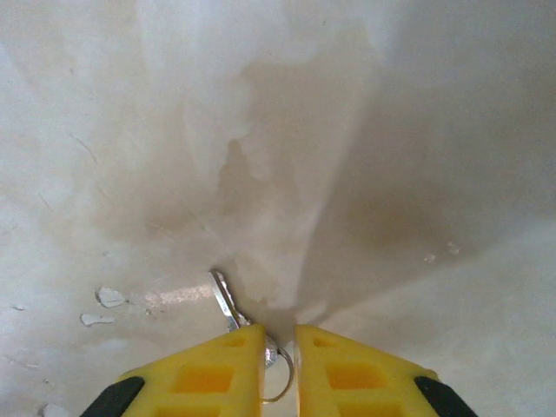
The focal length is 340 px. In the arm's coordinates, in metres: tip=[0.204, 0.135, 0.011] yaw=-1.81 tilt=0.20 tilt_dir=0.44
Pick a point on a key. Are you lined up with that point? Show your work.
Key: pixel (224, 300)
Spot straight below the gripper: (282, 330)
Offset right in the picture ≈ -0.017 m
Offset up in the picture ≈ 0.009 m
Picture right, in the arm's axes = (cos(yaw), sin(yaw)) = (cos(-1.81), sin(-1.81)) = (-0.237, -0.972)
Picture up, in the arm's axes = (-sin(yaw), cos(yaw)) = (0.972, -0.237)
Move = offset right * picture right + offset up * picture up = -0.017 * (-0.237, -0.972) + 0.009 * (0.972, -0.237) = (0.013, 0.014) m
Target = tip + move = (0.204, 0.135) + (0.013, 0.014) = (0.217, 0.149) m
Length of the move = sqrt(0.013^2 + 0.014^2) = 0.019 m
Lined up (within 0.02 m)? 0.019 < 0.02, so yes
